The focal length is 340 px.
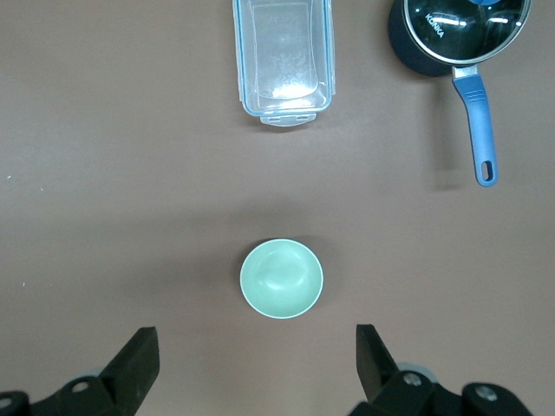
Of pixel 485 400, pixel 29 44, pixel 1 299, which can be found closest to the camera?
pixel 485 400

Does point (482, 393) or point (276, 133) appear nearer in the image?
point (482, 393)

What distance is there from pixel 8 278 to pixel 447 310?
0.80 meters

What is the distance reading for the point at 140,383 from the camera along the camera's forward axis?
0.424 ft

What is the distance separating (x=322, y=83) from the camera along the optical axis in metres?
0.50

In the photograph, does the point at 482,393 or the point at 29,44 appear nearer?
the point at 482,393

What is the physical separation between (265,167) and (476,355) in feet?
1.70

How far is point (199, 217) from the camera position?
0.59 metres

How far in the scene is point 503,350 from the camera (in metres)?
0.61

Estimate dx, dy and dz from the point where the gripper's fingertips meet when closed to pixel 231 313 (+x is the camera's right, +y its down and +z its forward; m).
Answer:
(-0.078, 0.130, 0.446)

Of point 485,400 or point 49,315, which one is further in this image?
point 49,315

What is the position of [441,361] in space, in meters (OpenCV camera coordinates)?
(0.299, 0.282, 0.614)

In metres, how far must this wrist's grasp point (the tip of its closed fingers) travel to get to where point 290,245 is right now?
0.41

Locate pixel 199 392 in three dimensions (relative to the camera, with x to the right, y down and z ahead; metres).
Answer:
(-0.153, 0.346, 0.630)

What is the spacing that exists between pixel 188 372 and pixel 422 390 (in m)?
0.62

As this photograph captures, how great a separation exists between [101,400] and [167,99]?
21.19 inches

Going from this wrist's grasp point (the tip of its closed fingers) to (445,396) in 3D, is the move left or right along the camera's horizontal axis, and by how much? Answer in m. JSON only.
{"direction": "right", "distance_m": 0.062}

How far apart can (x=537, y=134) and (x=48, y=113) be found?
0.83m

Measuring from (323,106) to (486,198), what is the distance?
0.33 metres

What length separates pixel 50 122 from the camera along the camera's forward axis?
0.57 m

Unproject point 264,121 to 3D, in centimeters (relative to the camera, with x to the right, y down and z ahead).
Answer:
(-2.3, -13.7, 52.3)

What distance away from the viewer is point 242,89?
0.50 metres

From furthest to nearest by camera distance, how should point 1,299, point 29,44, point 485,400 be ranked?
point 1,299, point 29,44, point 485,400

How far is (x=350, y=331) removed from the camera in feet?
2.00

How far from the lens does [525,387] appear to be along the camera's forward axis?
2.033 feet

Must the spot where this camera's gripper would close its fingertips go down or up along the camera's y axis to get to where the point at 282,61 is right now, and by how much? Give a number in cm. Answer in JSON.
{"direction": "up", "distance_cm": 28.3}

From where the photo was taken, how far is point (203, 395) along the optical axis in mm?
631
